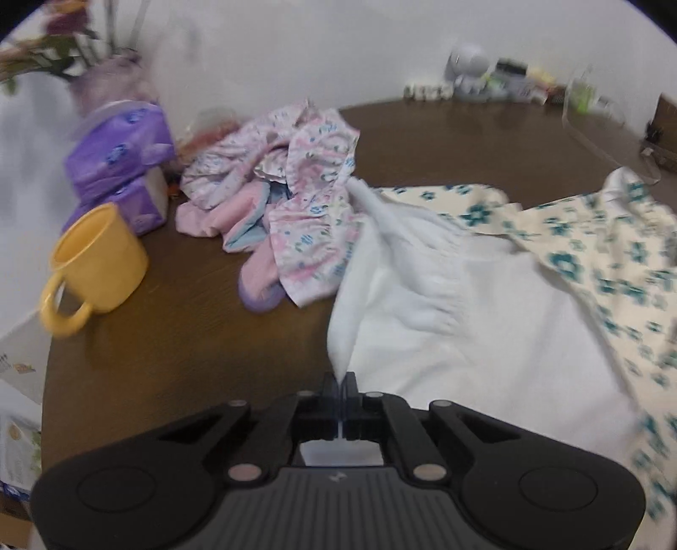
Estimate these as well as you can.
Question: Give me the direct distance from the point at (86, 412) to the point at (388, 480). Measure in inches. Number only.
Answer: 10.7

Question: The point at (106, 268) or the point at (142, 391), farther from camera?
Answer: point at (106, 268)

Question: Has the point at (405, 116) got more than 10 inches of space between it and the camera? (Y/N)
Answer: Y

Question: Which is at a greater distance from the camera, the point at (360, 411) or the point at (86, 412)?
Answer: point at (86, 412)

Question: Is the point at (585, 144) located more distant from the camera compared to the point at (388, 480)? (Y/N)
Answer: Y

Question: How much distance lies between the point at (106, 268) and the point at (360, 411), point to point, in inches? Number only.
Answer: 10.8

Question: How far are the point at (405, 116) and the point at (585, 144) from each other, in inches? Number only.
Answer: 14.1

